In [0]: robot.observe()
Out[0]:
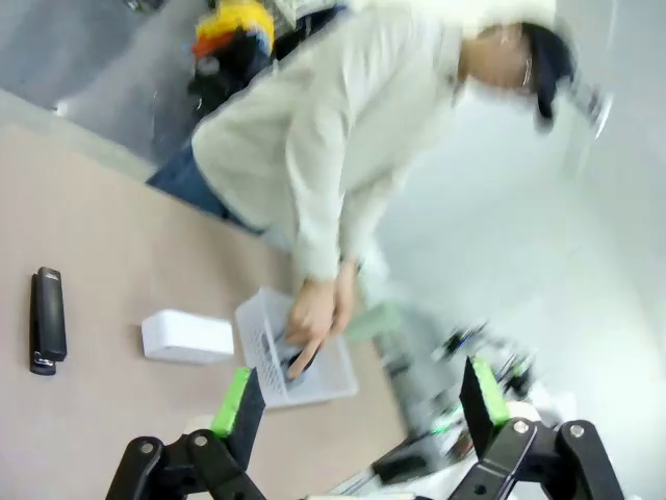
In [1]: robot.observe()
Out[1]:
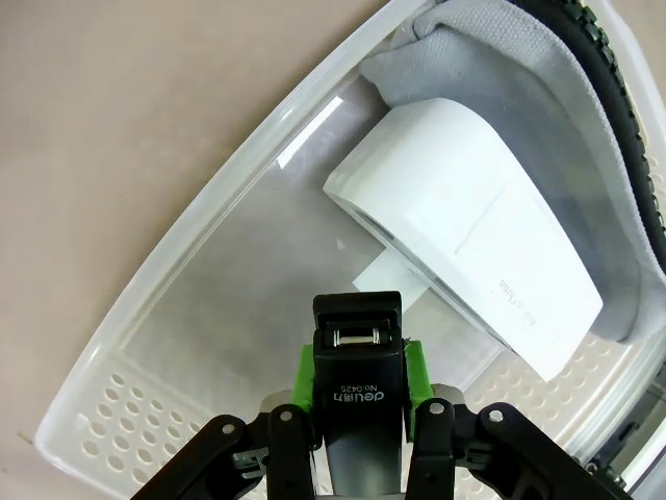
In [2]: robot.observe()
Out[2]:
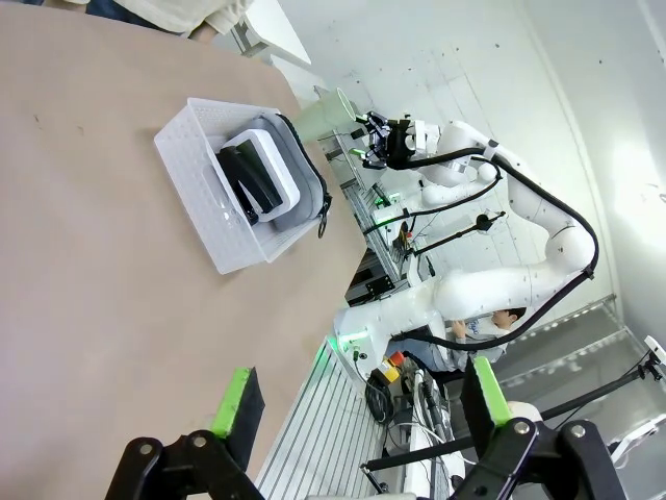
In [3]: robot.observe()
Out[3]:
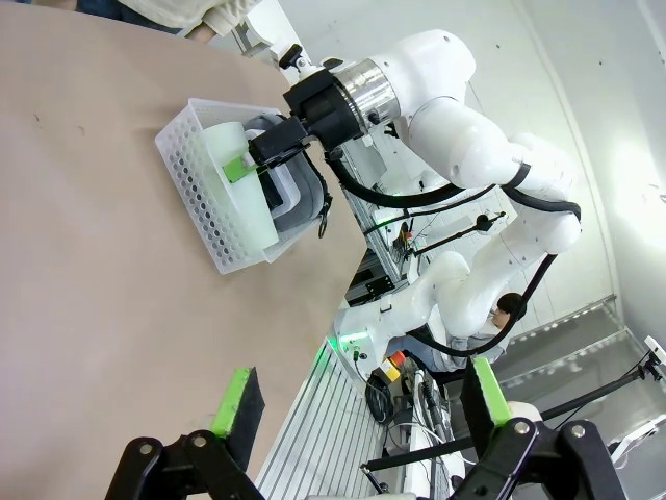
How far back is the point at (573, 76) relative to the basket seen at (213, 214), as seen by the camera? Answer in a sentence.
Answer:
The difference in camera distance, the point at (573, 76) minus the basket seen at (213, 214), is 1.72m.
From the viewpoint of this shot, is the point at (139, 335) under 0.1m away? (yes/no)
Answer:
No
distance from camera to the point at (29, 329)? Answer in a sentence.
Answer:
The point at (29, 329) has a depth from the camera of 0.21m.
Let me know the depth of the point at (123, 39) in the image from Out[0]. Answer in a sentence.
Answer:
The point at (123, 39) in the image from Out[0] appears at a camera distance of 1.95m.
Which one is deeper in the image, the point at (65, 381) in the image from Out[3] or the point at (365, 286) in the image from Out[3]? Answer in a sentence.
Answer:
Of the point at (365, 286) in the image from Out[3] and the point at (65, 381) in the image from Out[3], the more distant from the viewpoint is the point at (365, 286) in the image from Out[3].
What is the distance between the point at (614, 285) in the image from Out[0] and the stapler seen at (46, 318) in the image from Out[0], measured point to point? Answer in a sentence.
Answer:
The direct distance between the point at (614, 285) in the image from Out[0] and the stapler seen at (46, 318) in the image from Out[0] works out to 3.41m.
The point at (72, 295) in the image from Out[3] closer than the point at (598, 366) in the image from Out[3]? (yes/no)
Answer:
Yes
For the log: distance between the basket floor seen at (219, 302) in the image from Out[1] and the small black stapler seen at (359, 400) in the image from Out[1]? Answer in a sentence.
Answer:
The straight-line distance between the basket floor seen at (219, 302) in the image from Out[1] and the small black stapler seen at (359, 400) in the image from Out[1] is 0.09m.
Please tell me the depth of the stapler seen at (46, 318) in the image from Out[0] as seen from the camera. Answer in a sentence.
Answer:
Seen from the camera, the stapler seen at (46, 318) in the image from Out[0] lies at a depth of 0.31m.
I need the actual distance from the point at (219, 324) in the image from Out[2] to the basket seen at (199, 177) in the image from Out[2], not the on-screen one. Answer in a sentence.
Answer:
The segment joining the point at (219, 324) in the image from Out[2] and the basket seen at (199, 177) in the image from Out[2] has a length of 0.17m.
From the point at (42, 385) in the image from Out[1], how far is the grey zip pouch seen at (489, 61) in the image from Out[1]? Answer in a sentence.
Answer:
The straight-line distance between the point at (42, 385) in the image from Out[1] and the grey zip pouch seen at (489, 61) in the image from Out[1] is 0.26m.
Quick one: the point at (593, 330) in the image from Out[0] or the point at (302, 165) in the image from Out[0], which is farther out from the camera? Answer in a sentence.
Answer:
Of the pair the point at (302, 165) in the image from Out[0] and the point at (593, 330) in the image from Out[0], the one farther out is the point at (593, 330) in the image from Out[0].
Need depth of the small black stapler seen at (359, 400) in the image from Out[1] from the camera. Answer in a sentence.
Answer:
The small black stapler seen at (359, 400) in the image from Out[1] is at a depth of 0.11m.
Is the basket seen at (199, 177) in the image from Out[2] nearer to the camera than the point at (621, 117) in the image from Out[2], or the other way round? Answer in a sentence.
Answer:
Measured from the camera, the closer of the point at (621, 117) in the image from Out[2] and the basket seen at (199, 177) in the image from Out[2] is the basket seen at (199, 177) in the image from Out[2].
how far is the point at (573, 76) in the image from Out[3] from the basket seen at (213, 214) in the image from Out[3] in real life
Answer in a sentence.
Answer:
Between the basket seen at (213, 214) in the image from Out[3] and the point at (573, 76) in the image from Out[3], the distance is 2.86m.
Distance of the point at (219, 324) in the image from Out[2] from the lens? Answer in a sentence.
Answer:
The point at (219, 324) in the image from Out[2] is at a depth of 0.41m.
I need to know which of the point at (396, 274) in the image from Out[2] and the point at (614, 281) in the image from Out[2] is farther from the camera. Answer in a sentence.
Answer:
Seen from the camera, of the point at (396, 274) in the image from Out[2] and the point at (614, 281) in the image from Out[2] the further one is the point at (614, 281) in the image from Out[2].
